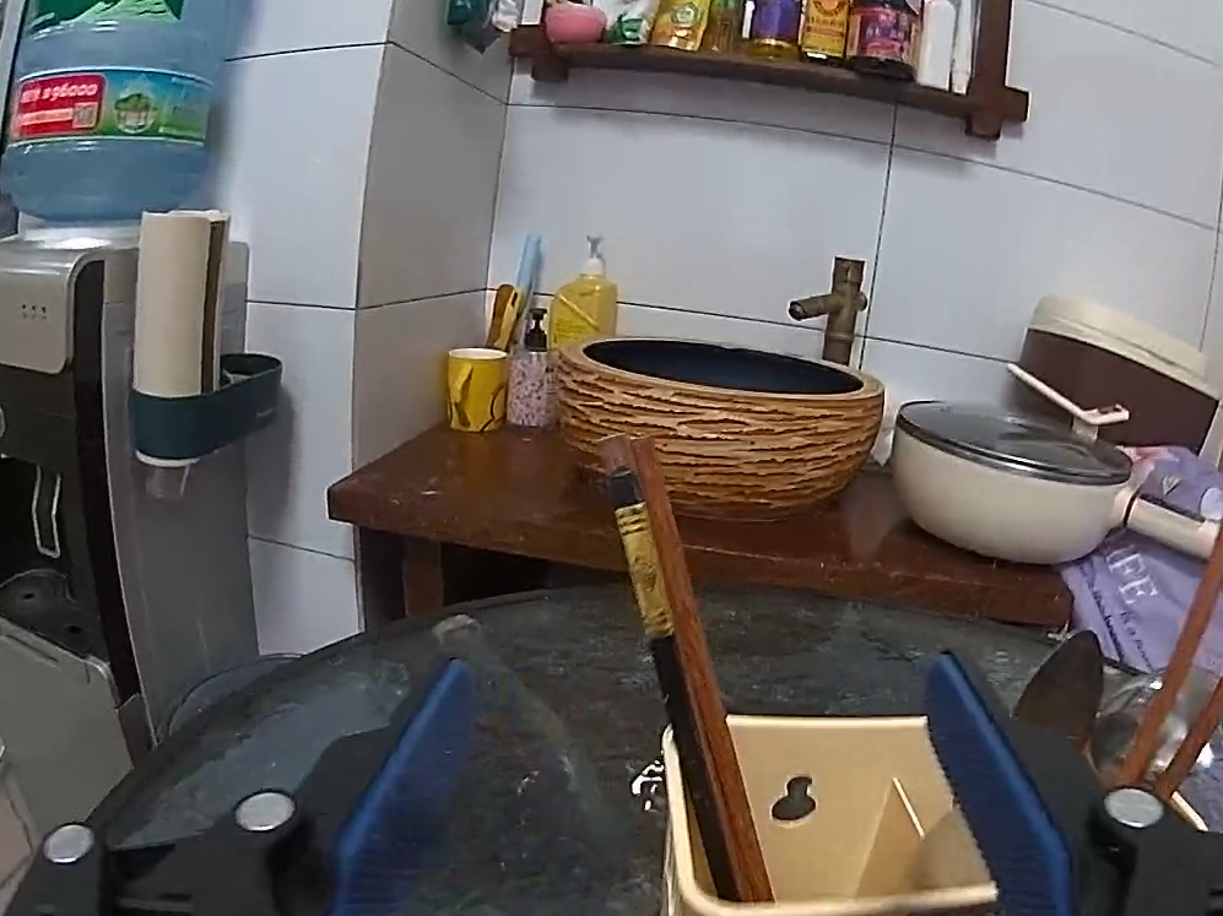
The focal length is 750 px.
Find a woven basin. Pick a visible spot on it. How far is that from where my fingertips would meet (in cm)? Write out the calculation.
Where the fingertips would meet: pixel (701, 656), depth ≈ 13.1 cm
Woven basin: pixel (755, 434), depth ≈ 72.8 cm
Forward = object depth - fingertip depth = 72.8 - 13.1 = 59.7 cm
Right of the fingertips ≈ 5.1 cm
Down from the fingertips ≈ -5.9 cm
Total distance = sqrt(forward^2 + right^2 + down^2) = sqrt(59.7^2 + 5.1^2 + (-5.9)^2) = 60.2 cm
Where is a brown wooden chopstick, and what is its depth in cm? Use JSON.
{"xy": [714, 782], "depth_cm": 18.2}
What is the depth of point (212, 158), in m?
0.714
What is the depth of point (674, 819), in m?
0.158
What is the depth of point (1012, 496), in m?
0.704
